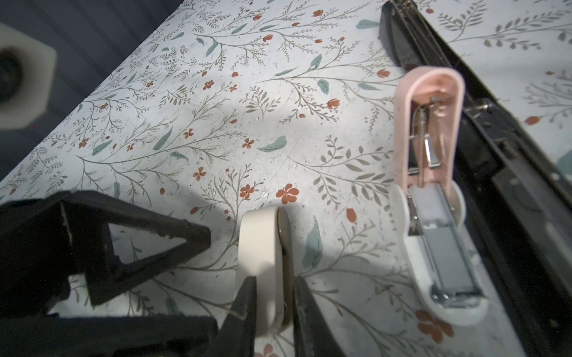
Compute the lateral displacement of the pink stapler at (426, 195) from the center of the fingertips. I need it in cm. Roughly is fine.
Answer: 8 cm right, roughly.
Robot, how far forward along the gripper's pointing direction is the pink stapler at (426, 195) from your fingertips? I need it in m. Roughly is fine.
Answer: Around 0.03 m to go.
